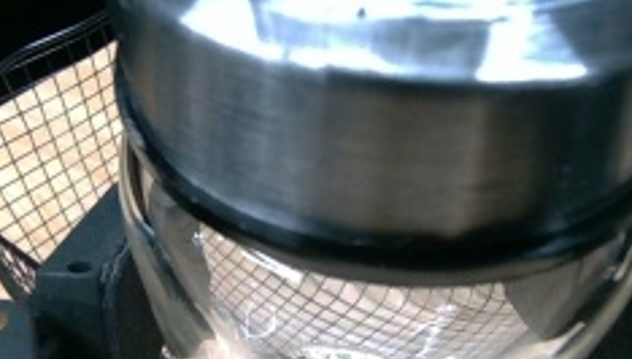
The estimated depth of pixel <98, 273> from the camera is 2.7 inches.
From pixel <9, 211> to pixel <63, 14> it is 33.4 inches.
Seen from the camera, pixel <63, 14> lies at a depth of 46.1 inches.
